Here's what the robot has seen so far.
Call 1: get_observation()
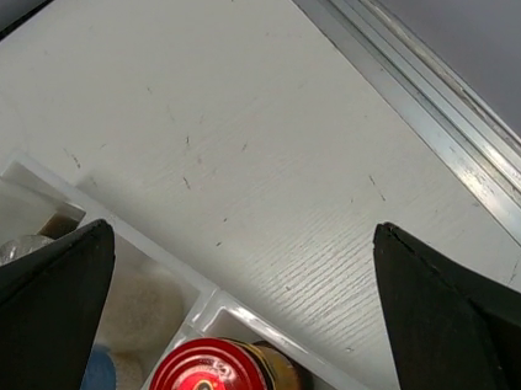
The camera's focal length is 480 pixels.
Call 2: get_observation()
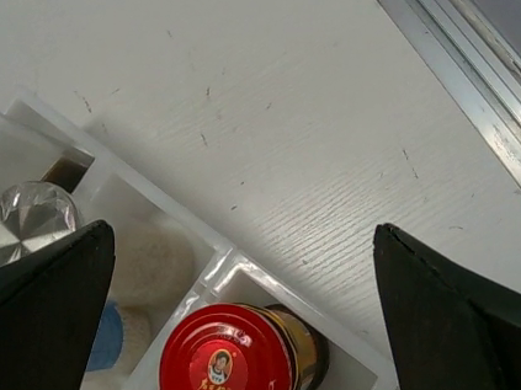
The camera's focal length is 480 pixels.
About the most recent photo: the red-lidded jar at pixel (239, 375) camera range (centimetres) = 22
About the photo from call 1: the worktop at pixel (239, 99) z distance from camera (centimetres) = 46
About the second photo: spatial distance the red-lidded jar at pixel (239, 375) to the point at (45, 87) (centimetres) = 39
